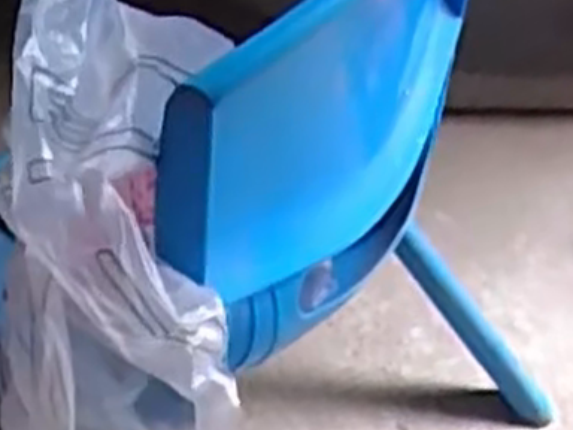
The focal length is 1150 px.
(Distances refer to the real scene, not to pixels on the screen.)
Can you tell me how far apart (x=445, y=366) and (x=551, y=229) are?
0.189m

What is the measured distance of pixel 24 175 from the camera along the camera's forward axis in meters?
0.434

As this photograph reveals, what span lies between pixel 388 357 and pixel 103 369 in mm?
447

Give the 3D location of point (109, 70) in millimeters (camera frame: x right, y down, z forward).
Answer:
(-81, -66, 522)

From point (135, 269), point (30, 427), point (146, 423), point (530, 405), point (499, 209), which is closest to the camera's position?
point (135, 269)

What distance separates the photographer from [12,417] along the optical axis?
0.566 meters

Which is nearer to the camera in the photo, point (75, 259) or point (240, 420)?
point (75, 259)

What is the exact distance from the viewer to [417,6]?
641 millimetres

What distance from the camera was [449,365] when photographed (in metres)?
1.017

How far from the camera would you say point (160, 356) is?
0.455 metres

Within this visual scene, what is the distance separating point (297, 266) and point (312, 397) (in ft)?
1.408

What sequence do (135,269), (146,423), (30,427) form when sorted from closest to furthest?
1. (135,269)
2. (30,427)
3. (146,423)

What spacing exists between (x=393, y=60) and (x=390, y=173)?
0.071 m

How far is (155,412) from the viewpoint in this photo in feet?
1.995

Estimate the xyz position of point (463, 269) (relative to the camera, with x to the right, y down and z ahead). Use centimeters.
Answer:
(16.9, 5.2, 110.1)

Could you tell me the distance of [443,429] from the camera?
96.4 cm

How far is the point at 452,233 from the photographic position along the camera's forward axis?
44.38 inches

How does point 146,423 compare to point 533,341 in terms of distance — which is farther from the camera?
point 533,341

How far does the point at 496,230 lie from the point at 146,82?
682 mm

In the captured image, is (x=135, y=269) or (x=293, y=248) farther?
(x=293, y=248)

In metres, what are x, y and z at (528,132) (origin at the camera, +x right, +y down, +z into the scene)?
(0.262, -0.090, 1.242)

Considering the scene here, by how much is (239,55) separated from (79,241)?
3.78 inches

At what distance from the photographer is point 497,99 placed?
1.247m
